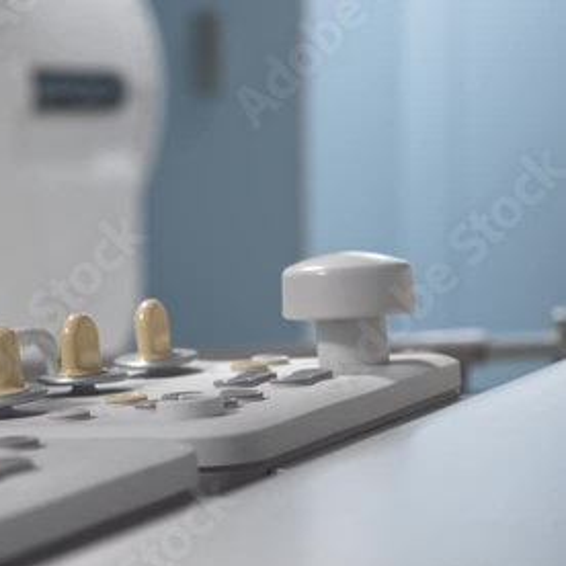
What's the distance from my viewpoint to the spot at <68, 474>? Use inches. about 31.1 in
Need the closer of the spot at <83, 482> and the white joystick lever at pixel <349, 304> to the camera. the spot at <83, 482>
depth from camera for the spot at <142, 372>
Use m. about 1.059 m
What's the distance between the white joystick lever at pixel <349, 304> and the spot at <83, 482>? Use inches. about 10.7 in
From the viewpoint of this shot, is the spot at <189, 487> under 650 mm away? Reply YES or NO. NO
